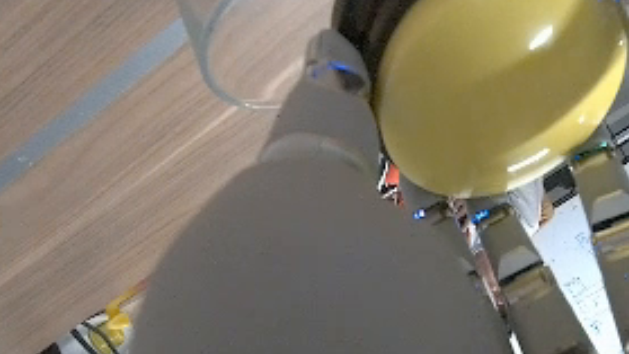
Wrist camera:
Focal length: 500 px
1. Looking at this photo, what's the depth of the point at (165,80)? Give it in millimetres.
around 385 millimetres
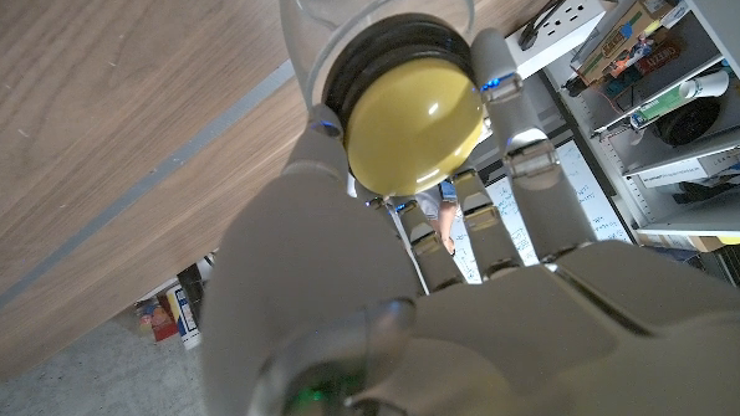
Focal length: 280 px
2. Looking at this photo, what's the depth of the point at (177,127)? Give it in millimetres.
around 261 millimetres
